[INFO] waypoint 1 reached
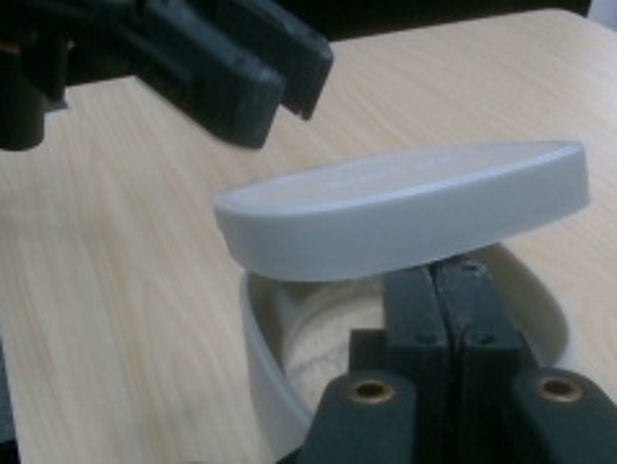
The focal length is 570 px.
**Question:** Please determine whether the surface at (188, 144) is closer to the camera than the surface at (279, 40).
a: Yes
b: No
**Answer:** b

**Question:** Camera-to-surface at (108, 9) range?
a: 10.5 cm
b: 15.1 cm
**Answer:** b

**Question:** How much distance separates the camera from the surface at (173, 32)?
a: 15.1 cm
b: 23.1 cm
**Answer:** a

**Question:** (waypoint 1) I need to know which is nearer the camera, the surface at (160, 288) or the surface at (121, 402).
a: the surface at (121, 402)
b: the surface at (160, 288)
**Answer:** a

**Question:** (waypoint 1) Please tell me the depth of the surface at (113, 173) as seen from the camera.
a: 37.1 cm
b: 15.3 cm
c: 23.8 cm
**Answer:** a

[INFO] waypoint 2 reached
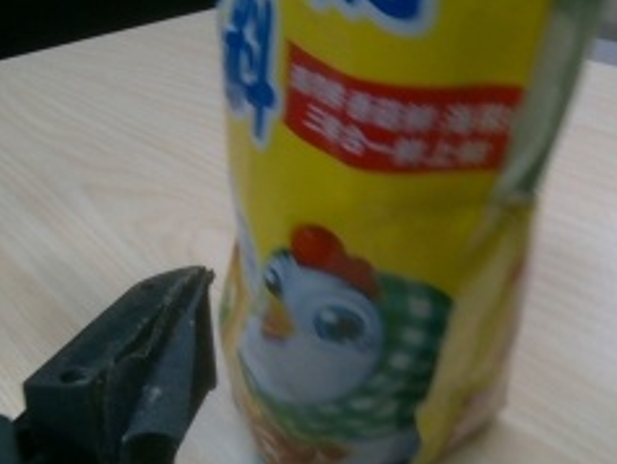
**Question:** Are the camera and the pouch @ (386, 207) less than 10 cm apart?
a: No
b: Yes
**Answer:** b

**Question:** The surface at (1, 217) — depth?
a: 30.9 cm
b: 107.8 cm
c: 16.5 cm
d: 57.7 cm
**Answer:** a

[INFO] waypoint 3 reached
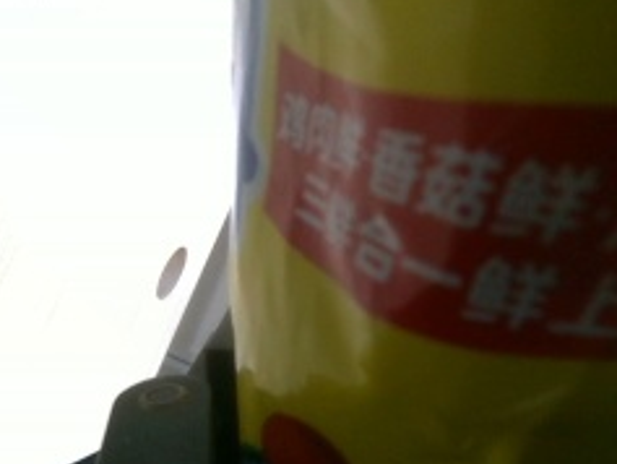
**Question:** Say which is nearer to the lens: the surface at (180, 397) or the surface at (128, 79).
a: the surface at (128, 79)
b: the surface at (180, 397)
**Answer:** b

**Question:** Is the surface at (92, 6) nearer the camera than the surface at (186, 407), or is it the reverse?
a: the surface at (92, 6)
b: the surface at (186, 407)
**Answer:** b

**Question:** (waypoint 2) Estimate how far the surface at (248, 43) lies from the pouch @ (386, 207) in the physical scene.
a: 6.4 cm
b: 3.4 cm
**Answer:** b

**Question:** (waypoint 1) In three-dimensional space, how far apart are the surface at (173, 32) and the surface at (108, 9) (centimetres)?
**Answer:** 1.7 cm

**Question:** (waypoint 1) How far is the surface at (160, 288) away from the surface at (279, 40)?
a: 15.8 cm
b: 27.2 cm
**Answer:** a

